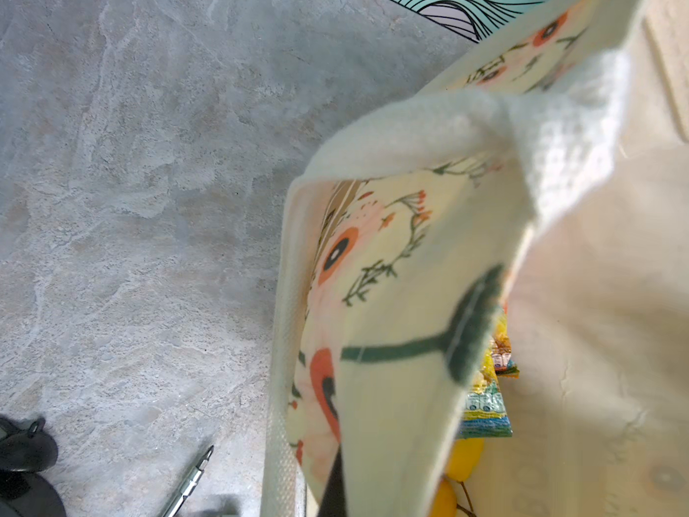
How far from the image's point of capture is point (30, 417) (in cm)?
23.7

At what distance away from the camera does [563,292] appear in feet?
0.903

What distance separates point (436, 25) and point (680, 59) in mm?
439

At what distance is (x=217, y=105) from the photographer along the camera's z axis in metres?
0.338

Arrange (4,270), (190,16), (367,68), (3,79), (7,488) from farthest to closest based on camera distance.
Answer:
(367,68)
(190,16)
(3,79)
(4,270)
(7,488)

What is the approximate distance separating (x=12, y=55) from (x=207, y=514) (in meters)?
0.384

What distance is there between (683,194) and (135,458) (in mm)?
415

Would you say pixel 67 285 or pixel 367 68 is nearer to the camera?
pixel 67 285

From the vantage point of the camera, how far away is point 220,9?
36.3cm

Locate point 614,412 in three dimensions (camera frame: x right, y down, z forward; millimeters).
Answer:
(207, 110, 245)

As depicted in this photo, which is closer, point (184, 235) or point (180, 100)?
point (184, 235)

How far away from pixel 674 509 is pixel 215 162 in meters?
0.425

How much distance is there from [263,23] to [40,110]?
0.746ft

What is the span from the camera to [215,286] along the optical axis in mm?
298

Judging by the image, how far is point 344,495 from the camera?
0.065m

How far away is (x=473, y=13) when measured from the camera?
0.495 meters

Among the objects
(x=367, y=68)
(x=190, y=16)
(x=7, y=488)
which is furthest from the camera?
(x=367, y=68)

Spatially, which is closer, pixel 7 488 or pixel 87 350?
pixel 7 488

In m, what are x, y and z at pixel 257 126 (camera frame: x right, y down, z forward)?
(-0.089, -0.127, 0.347)

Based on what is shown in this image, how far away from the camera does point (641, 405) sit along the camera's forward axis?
9.34 inches

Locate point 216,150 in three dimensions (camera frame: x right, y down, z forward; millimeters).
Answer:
(-124, -98, 327)

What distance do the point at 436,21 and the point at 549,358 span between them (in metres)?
0.476

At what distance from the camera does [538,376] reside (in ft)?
0.895
